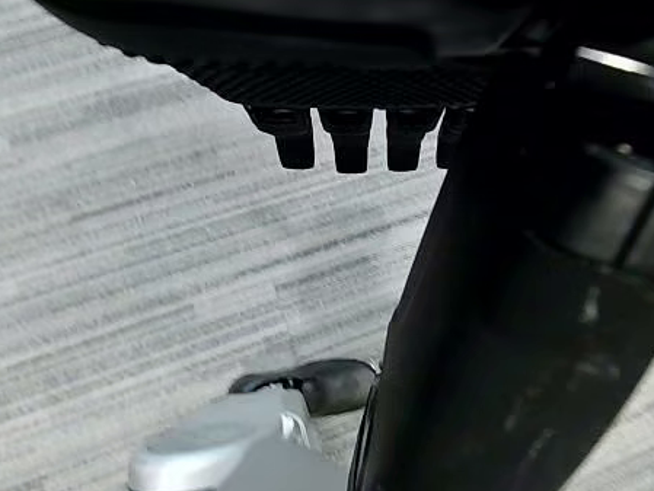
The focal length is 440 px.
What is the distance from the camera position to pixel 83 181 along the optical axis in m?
0.630

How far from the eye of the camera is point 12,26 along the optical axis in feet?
2.126

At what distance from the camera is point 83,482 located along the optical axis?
58.8cm

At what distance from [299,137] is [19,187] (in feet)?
2.064

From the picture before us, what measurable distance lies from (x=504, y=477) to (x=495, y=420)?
11 mm

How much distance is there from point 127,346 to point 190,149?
0.882ft

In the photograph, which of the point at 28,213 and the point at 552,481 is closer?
the point at 552,481

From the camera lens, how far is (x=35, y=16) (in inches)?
25.53

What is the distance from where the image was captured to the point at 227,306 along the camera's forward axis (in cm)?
60.6

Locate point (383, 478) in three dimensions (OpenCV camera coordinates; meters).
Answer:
(0.010, 0.038, 0.073)

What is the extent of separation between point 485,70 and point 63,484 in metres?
0.700

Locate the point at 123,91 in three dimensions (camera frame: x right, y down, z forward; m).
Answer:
(-0.278, -0.214, 0.641)

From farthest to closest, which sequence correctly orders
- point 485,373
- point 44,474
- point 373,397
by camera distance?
point 44,474 > point 373,397 > point 485,373

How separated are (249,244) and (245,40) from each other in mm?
562

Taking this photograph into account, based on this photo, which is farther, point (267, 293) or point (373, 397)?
point (267, 293)

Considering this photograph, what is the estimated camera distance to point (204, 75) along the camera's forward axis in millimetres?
78

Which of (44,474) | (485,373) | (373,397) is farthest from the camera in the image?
(44,474)

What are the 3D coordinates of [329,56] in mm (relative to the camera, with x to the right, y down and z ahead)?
(1, -27, 63)

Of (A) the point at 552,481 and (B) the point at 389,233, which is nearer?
(A) the point at 552,481

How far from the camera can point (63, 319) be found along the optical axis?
0.614m

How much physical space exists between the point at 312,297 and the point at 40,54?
1.641 ft

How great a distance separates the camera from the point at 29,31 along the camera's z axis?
2.133 ft

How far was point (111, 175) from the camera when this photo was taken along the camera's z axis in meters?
0.630
